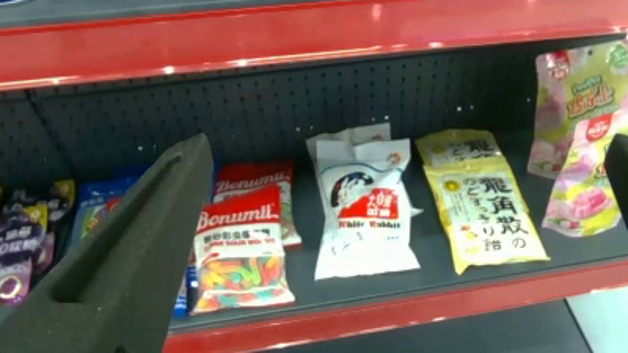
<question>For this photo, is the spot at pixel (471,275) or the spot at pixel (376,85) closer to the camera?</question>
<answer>the spot at pixel (471,275)</answer>
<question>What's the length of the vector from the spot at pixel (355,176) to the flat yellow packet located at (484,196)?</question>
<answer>approx. 20.7 cm</answer>
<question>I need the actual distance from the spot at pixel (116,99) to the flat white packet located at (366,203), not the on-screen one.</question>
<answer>approx. 40.5 cm</answer>
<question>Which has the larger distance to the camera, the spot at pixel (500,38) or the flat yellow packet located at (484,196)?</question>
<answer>the flat yellow packet located at (484,196)</answer>
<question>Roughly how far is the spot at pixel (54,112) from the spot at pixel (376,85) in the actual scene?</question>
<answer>approx. 48.9 cm</answer>
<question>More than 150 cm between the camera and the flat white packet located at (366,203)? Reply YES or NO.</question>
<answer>NO</answer>
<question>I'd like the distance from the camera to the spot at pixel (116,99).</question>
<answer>approx. 80.1 cm</answer>
